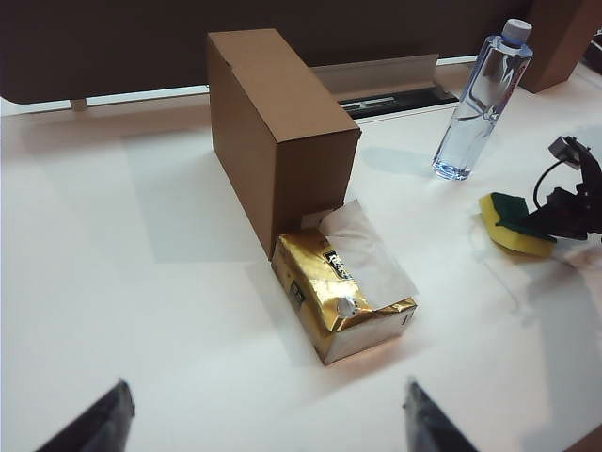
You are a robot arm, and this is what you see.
Measure the straight-line distance from pixel x=564, y=344 to pixel x=327, y=385. Answer in a sentence. In the real scene, pixel x=564, y=344 and pixel x=327, y=385 are separated by 11.1 inches, point to point.
Taking depth into account, what's the distance between pixel x=271, y=339 and pixel x=104, y=105? Answer in a sentence. As the crow flies, pixel x=271, y=339 to pixel x=104, y=105 is 19.3 inches.
Depth reading at pixel x=185, y=231? Answer in a sentence. Pixel x=185, y=231 has a depth from the camera of 20.8 inches.
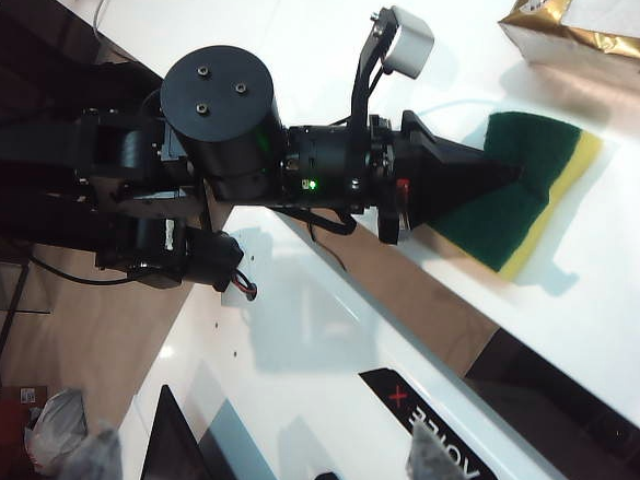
Measure the straight-line distance from pixel x=465, y=356 to pixel x=121, y=305. Answer in a sentence. In the real scene, pixel x=465, y=356 and pixel x=121, y=305 are separated by 83.1 inches, point to point.
Taking depth into account, what's the distance between pixel x=339, y=173 and pixel x=128, y=145? Answer in a sentence. As the crow flies, pixel x=339, y=173 to pixel x=128, y=145 is 5.0 inches.
Depth reading at pixel x=121, y=305? Answer in a sentence. Pixel x=121, y=305 has a depth from the camera of 108.0 inches.
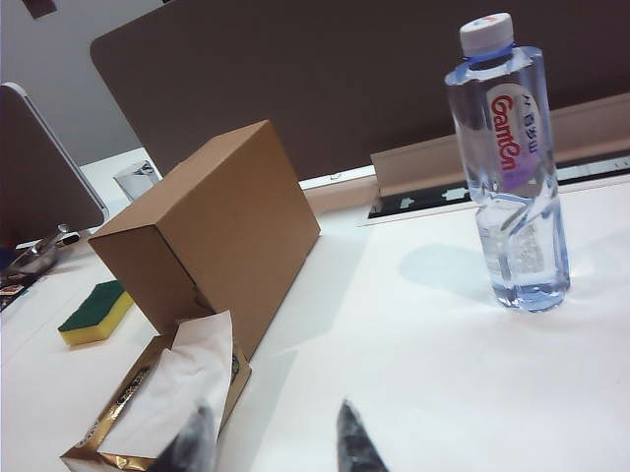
Measure the straight-line distance from pixel x=32, y=283 to pixel x=31, y=311. Answer in a sentence. In the real scene, pixel x=32, y=283 and pixel x=31, y=311 are separated by 5.6 inches, point to point.
Taking depth into account, what's the distance between pixel x=592, y=436 and pixel x=497, y=136? Answer in a sentence. As the crow flies, pixel x=592, y=436 to pixel x=497, y=136 is 7.9 inches.
Depth reading at pixel x=261, y=62? Answer in a sentence. Pixel x=261, y=62 has a depth from the camera of 25.4 inches.
